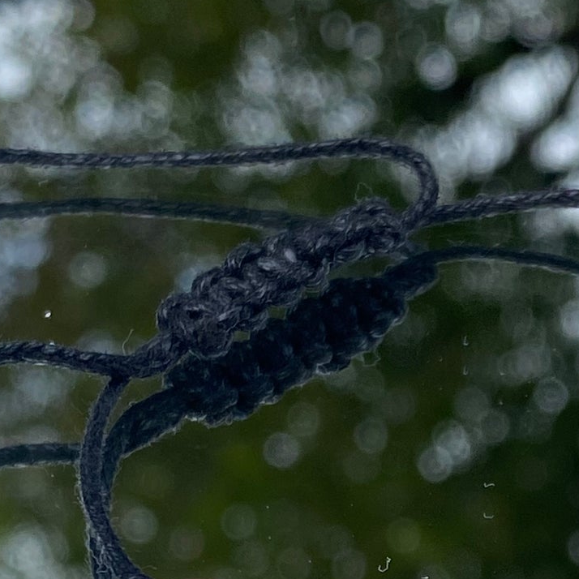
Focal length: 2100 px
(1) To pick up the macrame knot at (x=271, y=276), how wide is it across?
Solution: Somewhere near 0.6cm.
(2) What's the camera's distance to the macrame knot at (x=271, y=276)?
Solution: The camera is 18.1cm from the macrame knot at (x=271, y=276).
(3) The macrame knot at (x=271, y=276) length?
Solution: Around 2.3cm long.
